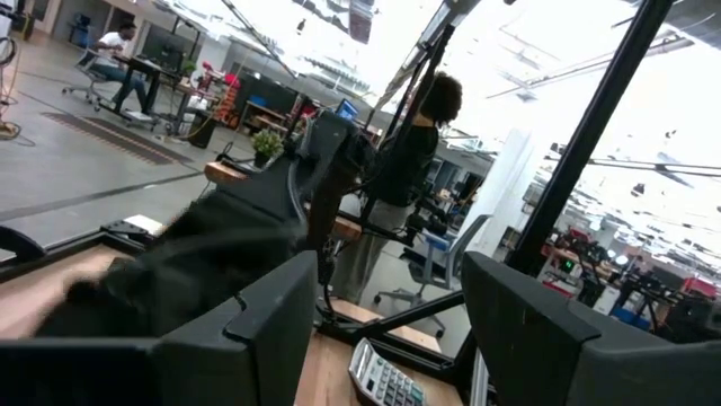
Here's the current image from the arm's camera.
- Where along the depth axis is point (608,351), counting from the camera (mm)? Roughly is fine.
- Around 54 mm.
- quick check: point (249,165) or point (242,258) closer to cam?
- Point (242,258) sits closer.
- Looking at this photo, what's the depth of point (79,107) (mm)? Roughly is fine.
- The camera is 4819 mm from point (79,107).
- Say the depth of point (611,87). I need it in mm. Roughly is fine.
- It's about 625 mm away.
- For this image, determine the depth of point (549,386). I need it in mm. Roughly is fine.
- 67 mm, roughly.
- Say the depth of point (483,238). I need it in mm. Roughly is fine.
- Looks like 4495 mm.
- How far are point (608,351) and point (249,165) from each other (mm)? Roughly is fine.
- Best guess: 2073 mm.
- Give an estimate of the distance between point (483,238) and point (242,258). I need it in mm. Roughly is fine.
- They're about 4552 mm apart.
